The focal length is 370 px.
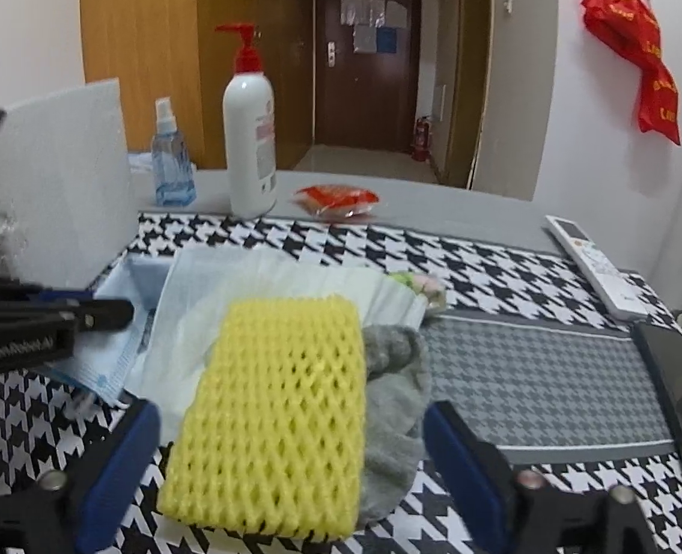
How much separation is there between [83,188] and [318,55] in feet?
12.16

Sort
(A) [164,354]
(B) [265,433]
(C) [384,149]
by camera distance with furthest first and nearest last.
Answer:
1. (C) [384,149]
2. (A) [164,354]
3. (B) [265,433]

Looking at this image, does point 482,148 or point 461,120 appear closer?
point 482,148

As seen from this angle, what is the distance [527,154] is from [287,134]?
1908 millimetres

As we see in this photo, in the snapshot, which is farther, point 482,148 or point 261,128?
point 482,148

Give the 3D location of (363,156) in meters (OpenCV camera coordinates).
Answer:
(0.235, -1.165, 3.445)

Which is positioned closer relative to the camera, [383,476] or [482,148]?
[383,476]

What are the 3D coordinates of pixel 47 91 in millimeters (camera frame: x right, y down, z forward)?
(-1117, -782, 973)

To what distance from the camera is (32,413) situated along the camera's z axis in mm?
146

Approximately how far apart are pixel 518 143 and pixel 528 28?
507 mm

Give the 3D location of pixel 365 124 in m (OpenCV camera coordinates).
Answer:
(0.283, -1.584, 3.597)

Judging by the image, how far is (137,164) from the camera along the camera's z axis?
1.26m

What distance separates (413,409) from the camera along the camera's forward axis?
0.16 m

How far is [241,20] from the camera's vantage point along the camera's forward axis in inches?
56.99

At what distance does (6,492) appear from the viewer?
0.10m

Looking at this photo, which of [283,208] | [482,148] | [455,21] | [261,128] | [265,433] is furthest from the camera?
[455,21]

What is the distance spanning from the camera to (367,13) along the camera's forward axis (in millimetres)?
2958

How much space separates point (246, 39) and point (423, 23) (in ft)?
11.90

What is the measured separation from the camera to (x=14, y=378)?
16.2 centimetres

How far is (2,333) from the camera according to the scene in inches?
3.46

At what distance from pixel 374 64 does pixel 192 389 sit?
3.80 meters

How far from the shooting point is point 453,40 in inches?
92.28

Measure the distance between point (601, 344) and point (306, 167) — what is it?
3.02m
